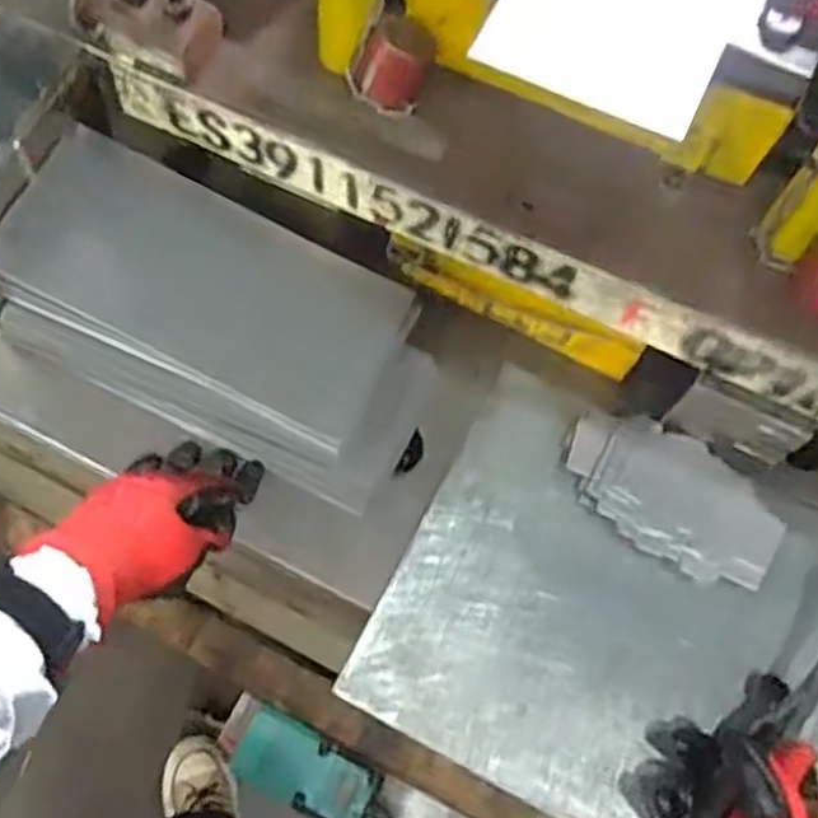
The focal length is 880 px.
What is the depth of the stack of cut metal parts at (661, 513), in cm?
57.4
